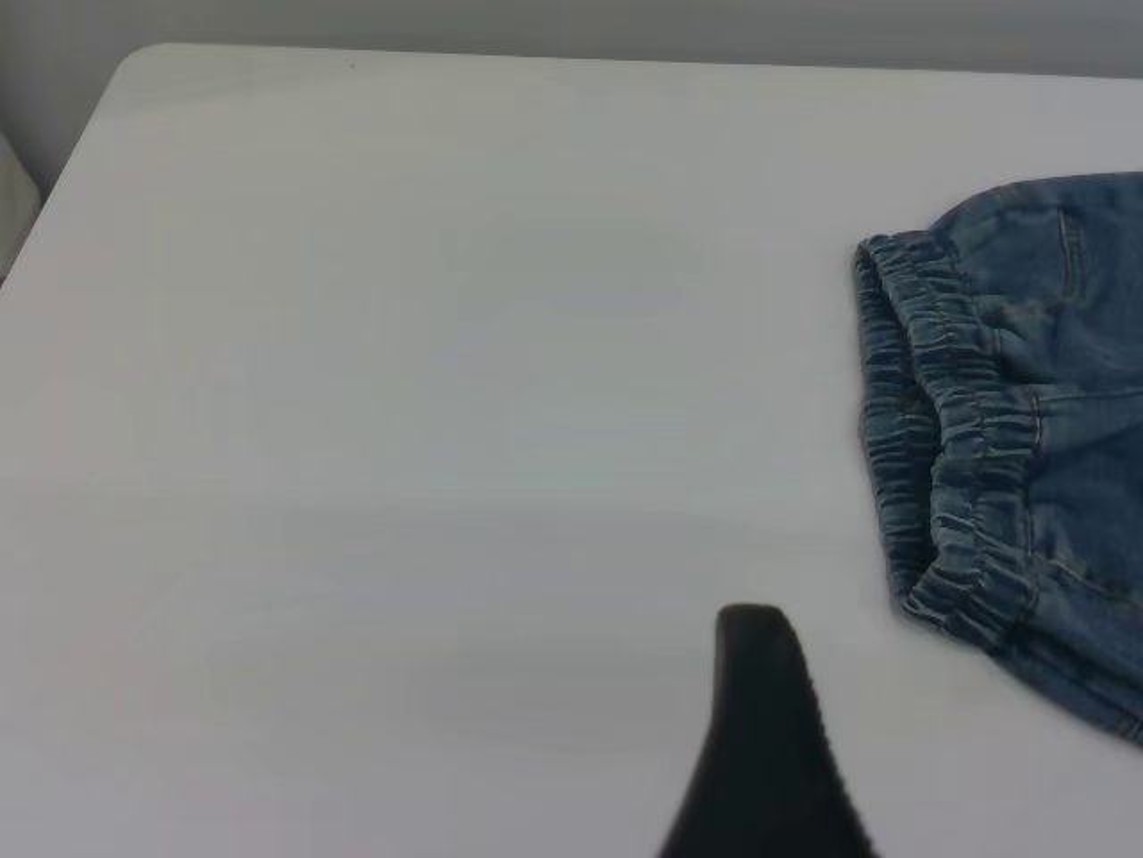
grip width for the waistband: 8 centimetres
